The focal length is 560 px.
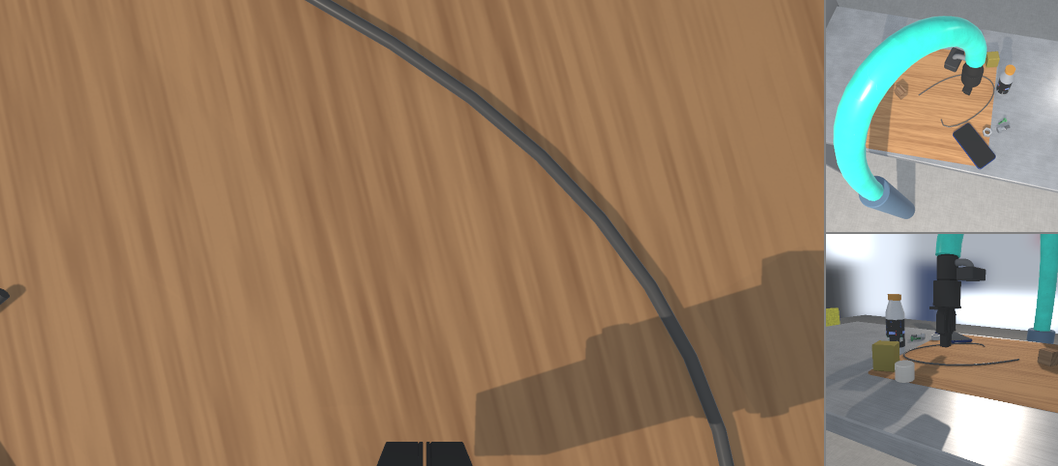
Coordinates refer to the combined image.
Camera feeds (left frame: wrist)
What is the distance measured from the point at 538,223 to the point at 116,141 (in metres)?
0.13

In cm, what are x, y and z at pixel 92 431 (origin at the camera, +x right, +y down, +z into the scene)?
(-9.2, 5.7, 16.1)

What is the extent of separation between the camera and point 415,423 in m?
0.16

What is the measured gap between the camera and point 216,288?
163mm

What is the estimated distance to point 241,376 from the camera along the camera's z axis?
0.16 meters

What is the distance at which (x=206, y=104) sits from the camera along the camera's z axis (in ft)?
0.54

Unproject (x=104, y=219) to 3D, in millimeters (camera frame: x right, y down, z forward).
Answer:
(-90, -4, 164)

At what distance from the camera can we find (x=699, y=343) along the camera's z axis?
16.3 centimetres

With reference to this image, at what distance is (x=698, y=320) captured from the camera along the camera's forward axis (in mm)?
164

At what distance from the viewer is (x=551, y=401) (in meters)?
0.16

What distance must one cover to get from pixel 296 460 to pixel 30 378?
0.263ft

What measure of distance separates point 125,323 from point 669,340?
15.8 centimetres

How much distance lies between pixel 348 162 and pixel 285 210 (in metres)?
0.02

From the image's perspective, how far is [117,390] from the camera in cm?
16.1

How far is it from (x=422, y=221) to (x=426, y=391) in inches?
1.96

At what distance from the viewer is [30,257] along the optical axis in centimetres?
16.3

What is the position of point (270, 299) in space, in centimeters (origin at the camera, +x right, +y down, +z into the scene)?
(-4.1, 1.9, 16.3)

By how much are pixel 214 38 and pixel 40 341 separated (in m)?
0.10
